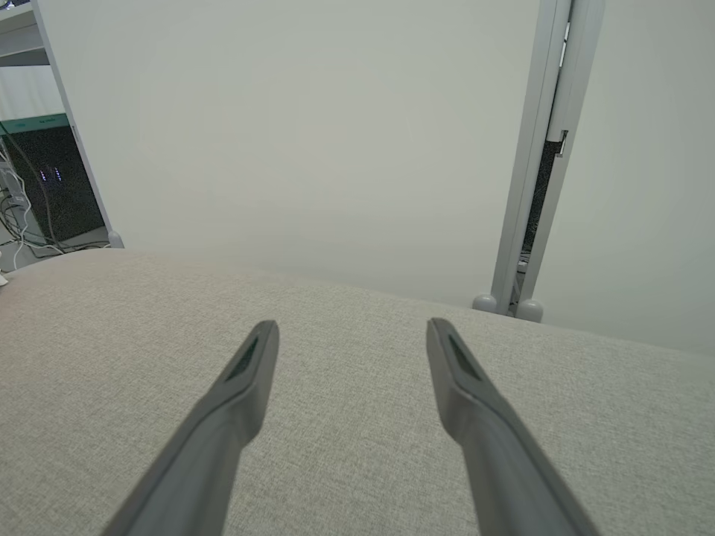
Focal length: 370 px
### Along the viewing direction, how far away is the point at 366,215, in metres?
0.672

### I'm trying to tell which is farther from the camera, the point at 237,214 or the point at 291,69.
point at 237,214

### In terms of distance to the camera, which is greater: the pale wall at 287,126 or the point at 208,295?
pale wall at 287,126

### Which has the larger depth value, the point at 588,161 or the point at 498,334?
point at 588,161

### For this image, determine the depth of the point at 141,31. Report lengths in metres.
0.700

